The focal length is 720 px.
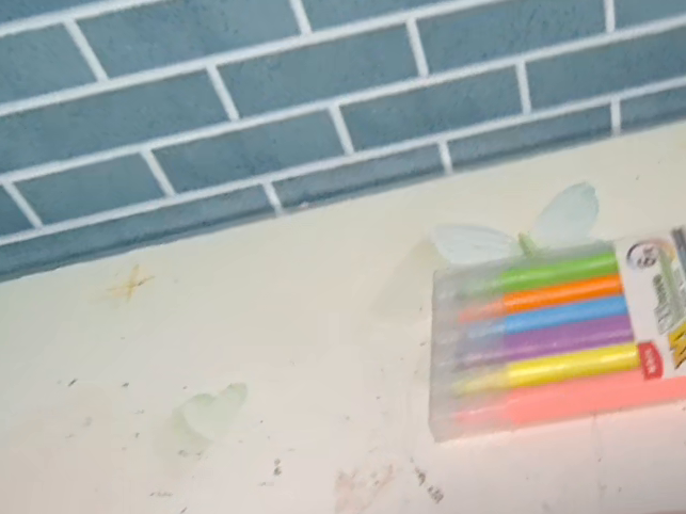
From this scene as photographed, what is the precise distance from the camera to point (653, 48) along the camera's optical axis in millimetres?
470

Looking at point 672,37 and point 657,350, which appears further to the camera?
point 672,37

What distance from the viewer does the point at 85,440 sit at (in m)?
0.420

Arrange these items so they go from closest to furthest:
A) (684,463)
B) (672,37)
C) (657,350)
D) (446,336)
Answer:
(684,463)
(657,350)
(446,336)
(672,37)

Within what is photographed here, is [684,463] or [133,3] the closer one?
[684,463]

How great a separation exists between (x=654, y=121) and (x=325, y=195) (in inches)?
9.66

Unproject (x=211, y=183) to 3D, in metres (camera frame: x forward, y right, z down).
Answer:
(0.553, -0.082, -0.044)

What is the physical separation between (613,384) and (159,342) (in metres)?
0.271

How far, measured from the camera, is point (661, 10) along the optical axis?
17.92 inches

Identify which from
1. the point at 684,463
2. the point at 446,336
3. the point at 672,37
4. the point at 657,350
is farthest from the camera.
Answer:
the point at 672,37

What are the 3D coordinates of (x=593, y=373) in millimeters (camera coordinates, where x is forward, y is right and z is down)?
(313, 115, 50)

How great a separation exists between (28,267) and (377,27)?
0.304m

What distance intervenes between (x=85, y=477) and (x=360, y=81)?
0.271 metres

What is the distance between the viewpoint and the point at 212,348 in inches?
17.37

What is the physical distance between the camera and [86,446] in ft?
1.371

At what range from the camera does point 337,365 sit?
1.303 feet

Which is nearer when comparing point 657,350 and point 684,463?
point 684,463

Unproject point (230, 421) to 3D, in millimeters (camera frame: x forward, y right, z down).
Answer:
(394, -52, 81)

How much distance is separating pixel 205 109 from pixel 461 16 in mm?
176

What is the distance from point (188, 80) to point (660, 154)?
0.304 m

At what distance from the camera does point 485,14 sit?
0.468 m

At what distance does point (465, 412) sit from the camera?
0.328 meters

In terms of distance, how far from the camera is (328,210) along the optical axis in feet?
1.658
